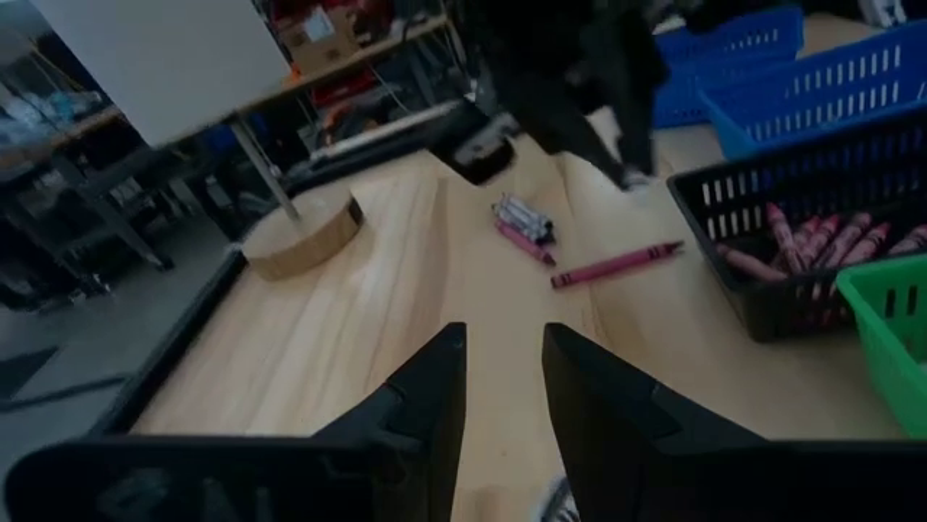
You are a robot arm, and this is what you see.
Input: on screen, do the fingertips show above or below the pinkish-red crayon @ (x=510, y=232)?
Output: below
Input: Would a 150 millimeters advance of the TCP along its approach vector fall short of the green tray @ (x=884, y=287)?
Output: no
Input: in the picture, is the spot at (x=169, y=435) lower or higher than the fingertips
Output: lower
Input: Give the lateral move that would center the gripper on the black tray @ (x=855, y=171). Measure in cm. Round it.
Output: right 21 centimeters
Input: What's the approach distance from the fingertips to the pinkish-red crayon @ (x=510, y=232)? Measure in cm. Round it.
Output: 29 centimeters
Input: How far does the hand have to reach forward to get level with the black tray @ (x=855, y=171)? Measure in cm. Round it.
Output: 17 centimeters
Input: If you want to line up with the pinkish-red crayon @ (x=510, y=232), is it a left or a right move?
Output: right
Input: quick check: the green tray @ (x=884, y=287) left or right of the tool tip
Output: right
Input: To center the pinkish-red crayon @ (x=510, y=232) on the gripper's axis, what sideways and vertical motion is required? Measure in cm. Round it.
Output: right 3 centimeters, down 6 centimeters
